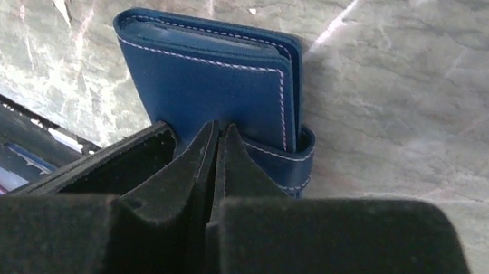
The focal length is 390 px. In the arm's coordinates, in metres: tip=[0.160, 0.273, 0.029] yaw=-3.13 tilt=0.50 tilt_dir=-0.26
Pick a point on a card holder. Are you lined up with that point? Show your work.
Card holder: pixel (215, 70)
Going straight down, the gripper lands at: (245, 96)
Offset right in the picture ≈ -0.005 m
Offset up in the picture ≈ 0.022 m
Picture right, in the arm's axes = (cos(yaw), sin(yaw)) = (cos(-3.13), sin(-3.13)) = (-1.000, -0.012)
Picture up, in the arm's axes = (-sin(yaw), cos(yaw)) = (0.012, -1.000)
Move = offset right * picture right + offset up * picture up = -0.005 * (-1.000, -0.012) + 0.022 * (0.012, -1.000) = (0.005, -0.022) m
Goal = tip + move = (0.160, 0.273) + (0.005, -0.022) = (0.165, 0.251) m
Length of the move = sqrt(0.005^2 + (-0.022)^2) = 0.023 m
Lined up (within 0.02 m)? 0.023 >= 0.02, so no
